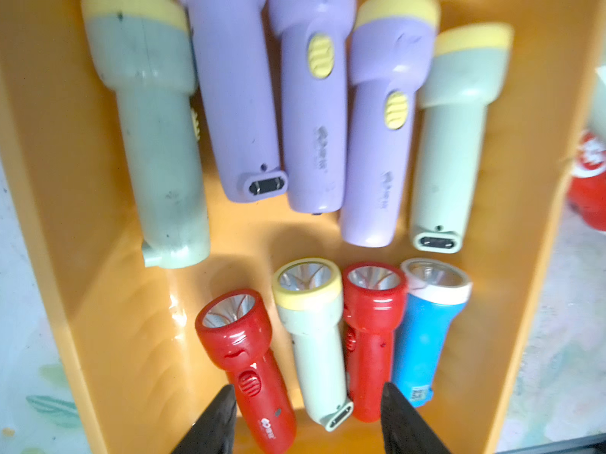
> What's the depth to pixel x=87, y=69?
0.129 metres
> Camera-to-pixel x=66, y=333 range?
0.110 metres
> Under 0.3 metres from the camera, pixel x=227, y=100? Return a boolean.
True
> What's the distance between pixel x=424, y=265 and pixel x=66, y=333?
0.210 metres
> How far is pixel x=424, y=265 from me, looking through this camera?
0.189 metres
